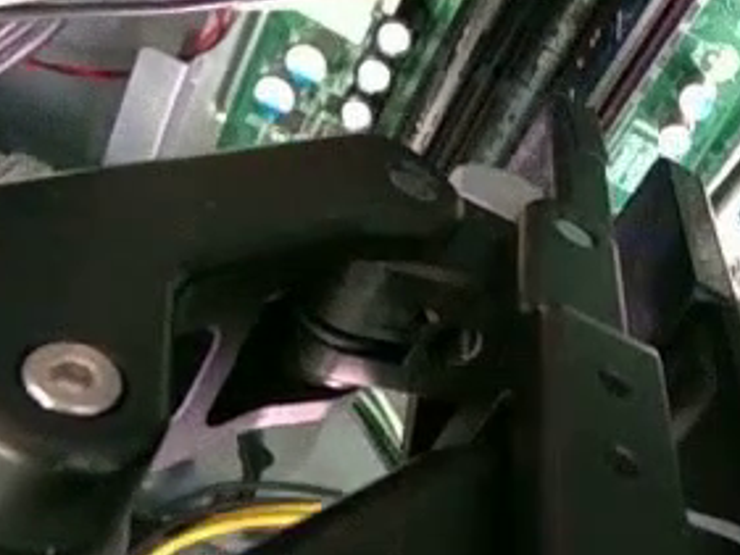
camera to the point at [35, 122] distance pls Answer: approx. 24.7 cm
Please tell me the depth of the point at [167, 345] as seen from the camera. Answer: approx. 8.3 cm
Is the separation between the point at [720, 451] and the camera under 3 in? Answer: no
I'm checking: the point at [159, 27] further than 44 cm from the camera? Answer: no
